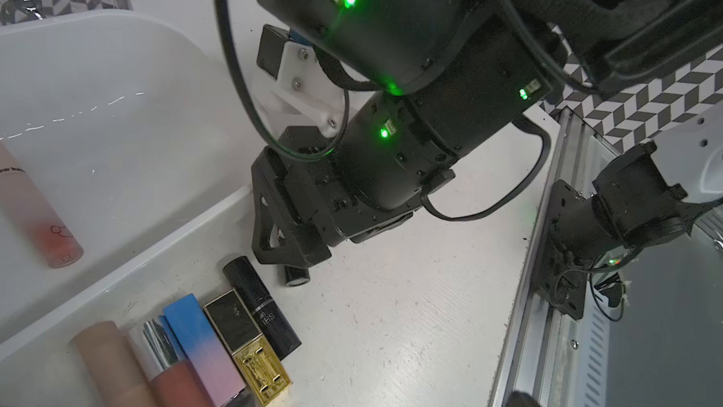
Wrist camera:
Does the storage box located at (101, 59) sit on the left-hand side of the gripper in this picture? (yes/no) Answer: yes
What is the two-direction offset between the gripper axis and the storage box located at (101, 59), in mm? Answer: Move the gripper 207 mm to the left and 79 mm up.
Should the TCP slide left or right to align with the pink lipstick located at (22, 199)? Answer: Should be left.
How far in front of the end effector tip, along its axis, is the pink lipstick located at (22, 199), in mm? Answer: About 133 mm, forward only.
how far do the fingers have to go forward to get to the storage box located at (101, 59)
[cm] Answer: I'd say 21.5 cm.
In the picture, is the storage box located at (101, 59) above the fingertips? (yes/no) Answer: Yes.
